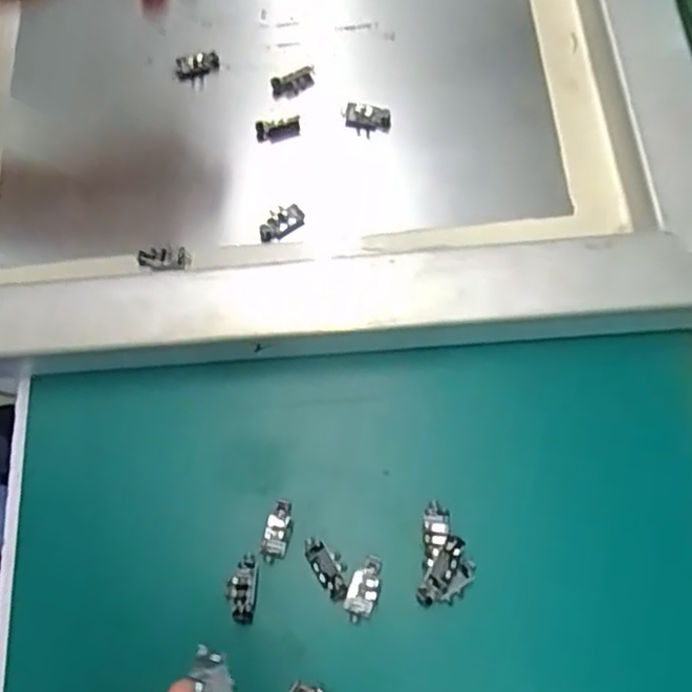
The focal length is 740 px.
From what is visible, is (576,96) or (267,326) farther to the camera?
(576,96)

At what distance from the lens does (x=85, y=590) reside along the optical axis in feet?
1.128

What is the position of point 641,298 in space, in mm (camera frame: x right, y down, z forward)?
(124, -20, 325)

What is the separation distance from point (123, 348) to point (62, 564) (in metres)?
0.111

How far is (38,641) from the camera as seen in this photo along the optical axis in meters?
0.341

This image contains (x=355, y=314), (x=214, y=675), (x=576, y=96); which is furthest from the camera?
(x=576, y=96)

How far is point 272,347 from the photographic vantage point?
332 millimetres

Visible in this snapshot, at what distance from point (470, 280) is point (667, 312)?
0.084 m

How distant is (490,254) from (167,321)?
0.484ft

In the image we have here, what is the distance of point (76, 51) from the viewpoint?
0.457 m

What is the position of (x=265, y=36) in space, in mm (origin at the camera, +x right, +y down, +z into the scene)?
(-47, -180, 438)

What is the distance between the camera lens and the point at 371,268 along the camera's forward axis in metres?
0.337

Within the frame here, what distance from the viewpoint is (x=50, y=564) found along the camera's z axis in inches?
13.51

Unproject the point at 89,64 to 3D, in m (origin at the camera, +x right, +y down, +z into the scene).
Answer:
(-0.161, -0.176, 0.461)

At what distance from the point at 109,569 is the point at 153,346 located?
11.1 centimetres

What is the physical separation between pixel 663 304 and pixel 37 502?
0.295 meters

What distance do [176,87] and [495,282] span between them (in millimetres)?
244

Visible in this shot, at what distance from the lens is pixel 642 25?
423mm

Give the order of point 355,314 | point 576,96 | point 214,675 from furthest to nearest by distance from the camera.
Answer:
point 576,96 > point 355,314 > point 214,675

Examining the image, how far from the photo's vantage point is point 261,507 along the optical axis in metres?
0.329

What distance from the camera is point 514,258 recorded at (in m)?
0.337

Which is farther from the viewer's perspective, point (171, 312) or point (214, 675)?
point (171, 312)
